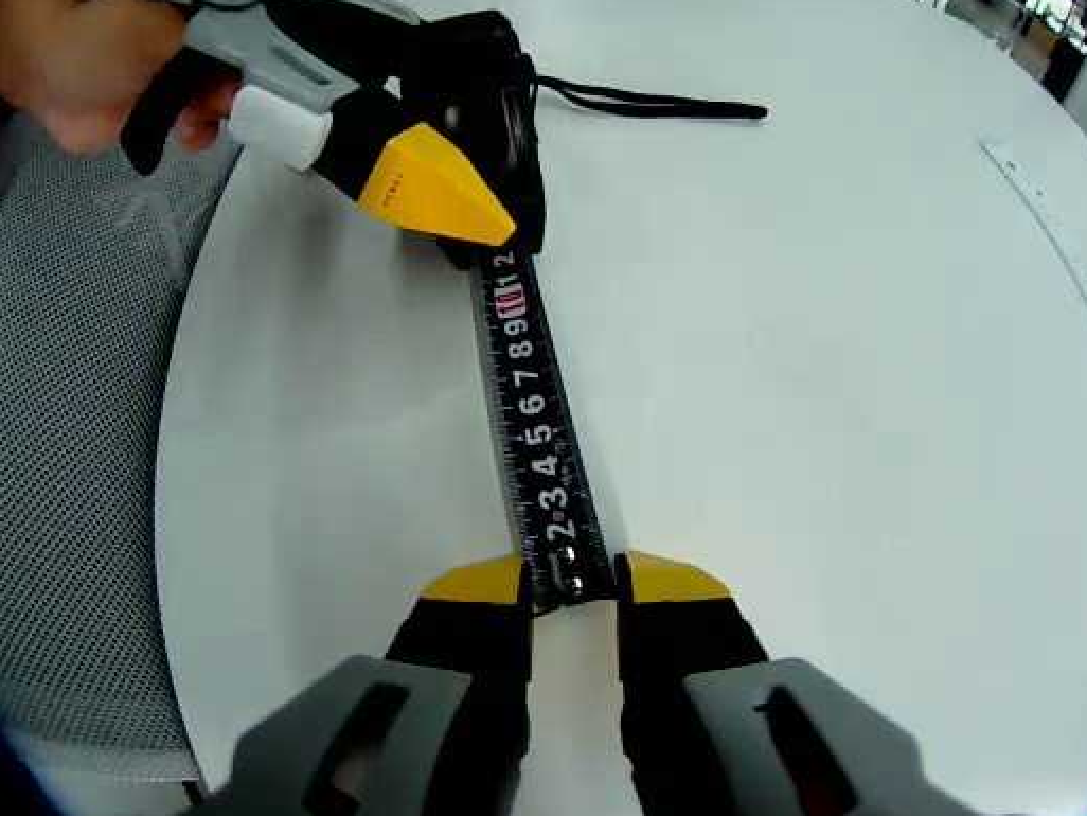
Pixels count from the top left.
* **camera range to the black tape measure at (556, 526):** 0.115 meters
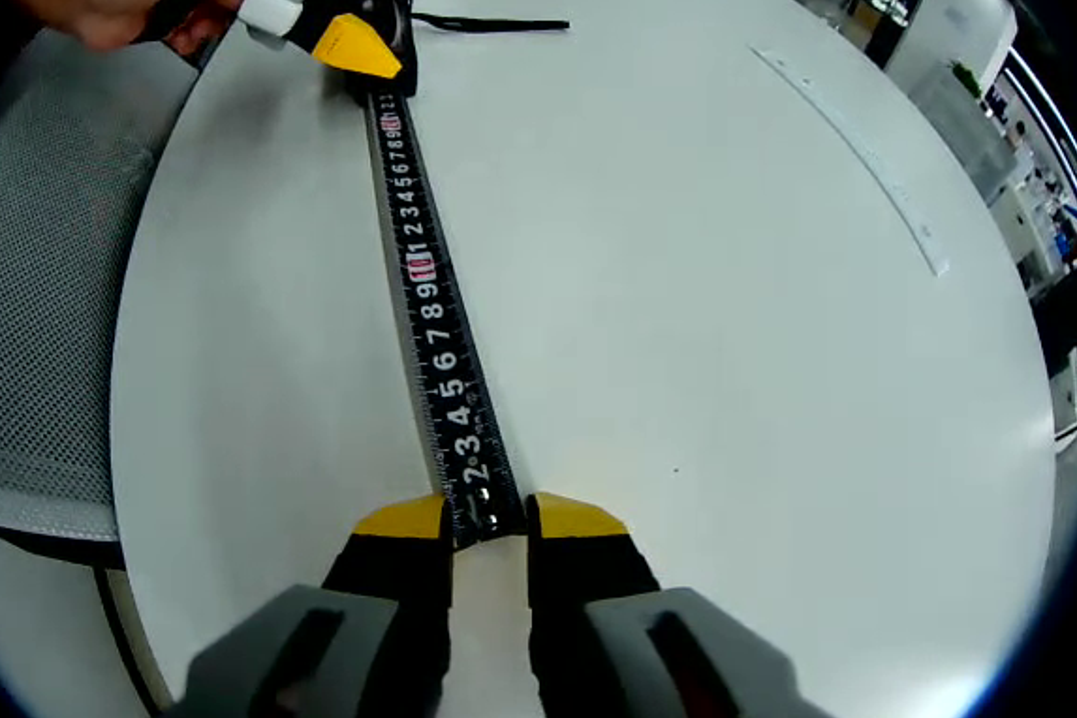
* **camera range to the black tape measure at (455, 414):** 0.123 meters
